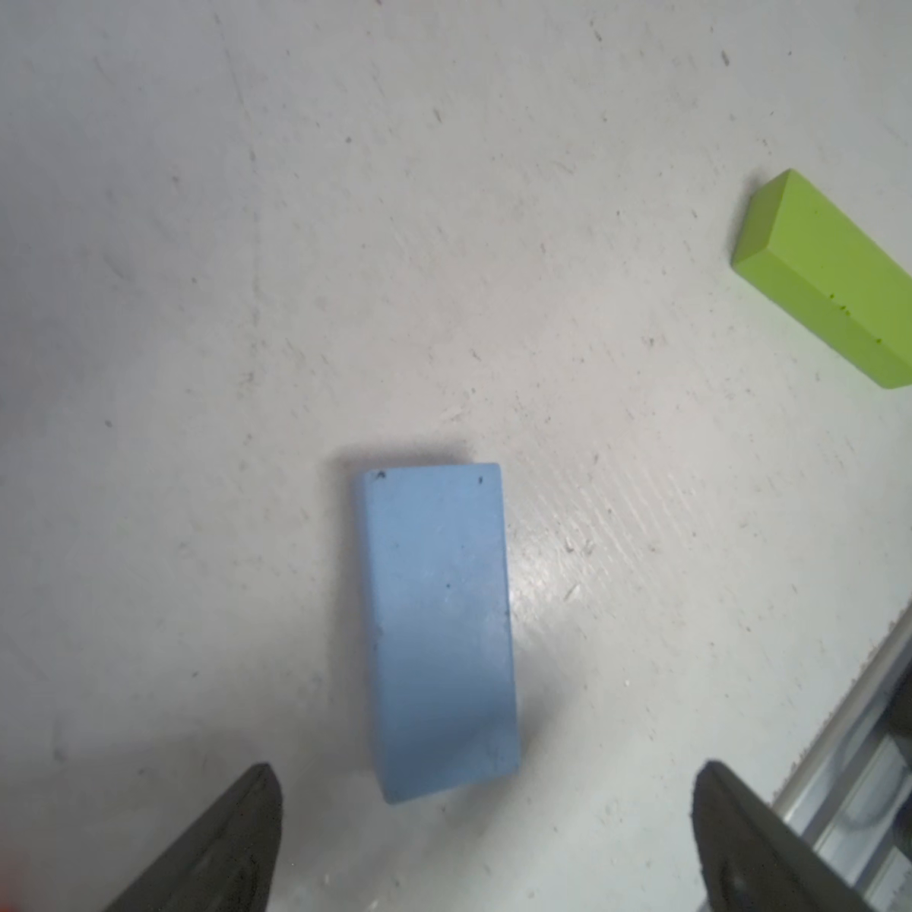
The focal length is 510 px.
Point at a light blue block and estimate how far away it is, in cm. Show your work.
Pixel: (433, 533)
Edges: (426, 467), (449, 787)
Size in pixels = √((449 − 426)² + (787 − 467)²) = 321 px
Actual size ≈ 5.8 cm
Distance from the camera = focal length × actual size / size in pixels = 510 × 5.8 / 321 = 9.2 cm
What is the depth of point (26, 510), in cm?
8.6
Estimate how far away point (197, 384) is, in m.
0.095
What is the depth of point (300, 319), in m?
0.102
